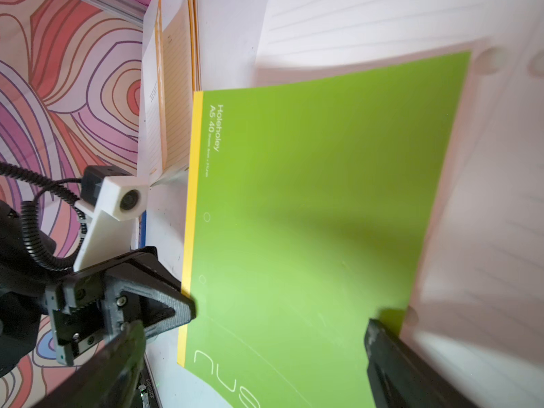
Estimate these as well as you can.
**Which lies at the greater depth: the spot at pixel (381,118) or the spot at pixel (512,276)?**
the spot at pixel (381,118)

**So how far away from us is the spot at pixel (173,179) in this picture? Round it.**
34 centimetres

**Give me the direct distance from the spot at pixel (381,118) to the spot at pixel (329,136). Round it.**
2 centimetres

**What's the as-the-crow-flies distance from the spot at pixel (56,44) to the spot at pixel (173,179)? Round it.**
49 centimetres

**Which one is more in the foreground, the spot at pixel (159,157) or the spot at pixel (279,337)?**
the spot at pixel (279,337)

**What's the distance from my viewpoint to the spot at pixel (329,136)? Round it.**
12 centimetres

